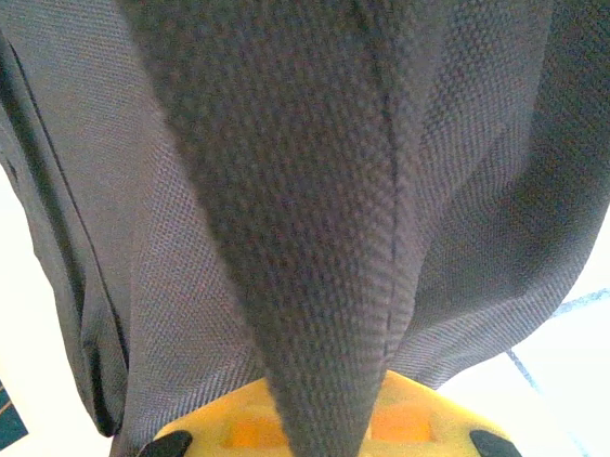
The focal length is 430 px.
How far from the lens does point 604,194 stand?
108mm

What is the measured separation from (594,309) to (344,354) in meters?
0.116

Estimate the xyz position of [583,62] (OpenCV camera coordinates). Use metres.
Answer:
(0.068, -0.041, 0.102)

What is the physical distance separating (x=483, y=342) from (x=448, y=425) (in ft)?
0.263

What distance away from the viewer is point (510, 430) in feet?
0.574

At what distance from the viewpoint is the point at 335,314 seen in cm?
5.8

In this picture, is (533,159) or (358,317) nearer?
(358,317)

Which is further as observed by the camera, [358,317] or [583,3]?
[583,3]

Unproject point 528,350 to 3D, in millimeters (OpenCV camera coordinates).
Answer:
(84, 46, 156)

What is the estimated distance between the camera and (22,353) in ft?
2.098

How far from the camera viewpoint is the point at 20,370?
0.629 m

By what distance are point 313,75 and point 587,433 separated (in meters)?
0.171

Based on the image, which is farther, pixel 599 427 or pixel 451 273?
pixel 599 427

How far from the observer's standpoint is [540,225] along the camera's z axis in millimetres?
115

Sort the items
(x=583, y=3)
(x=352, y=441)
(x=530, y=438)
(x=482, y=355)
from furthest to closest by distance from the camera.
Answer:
(x=530, y=438)
(x=482, y=355)
(x=583, y=3)
(x=352, y=441)

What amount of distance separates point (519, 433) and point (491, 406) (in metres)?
0.014

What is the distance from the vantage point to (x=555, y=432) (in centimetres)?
16.1

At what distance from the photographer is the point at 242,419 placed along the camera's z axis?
0.228ft

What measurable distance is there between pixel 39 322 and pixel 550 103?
75.4 centimetres

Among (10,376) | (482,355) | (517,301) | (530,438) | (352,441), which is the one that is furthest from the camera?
(10,376)

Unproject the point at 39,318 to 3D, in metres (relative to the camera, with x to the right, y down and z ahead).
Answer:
(-0.410, 0.140, 0.670)

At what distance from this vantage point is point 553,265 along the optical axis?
11.4 cm
